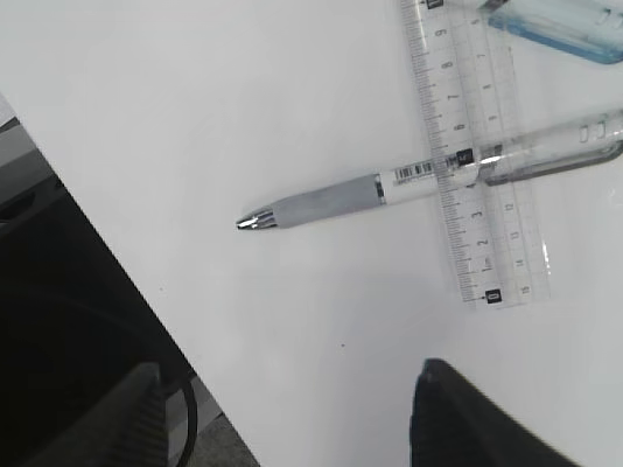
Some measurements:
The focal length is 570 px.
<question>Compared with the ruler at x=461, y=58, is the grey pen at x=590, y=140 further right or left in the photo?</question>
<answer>right</answer>
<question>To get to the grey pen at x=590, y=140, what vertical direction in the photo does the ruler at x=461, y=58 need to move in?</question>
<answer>down</answer>
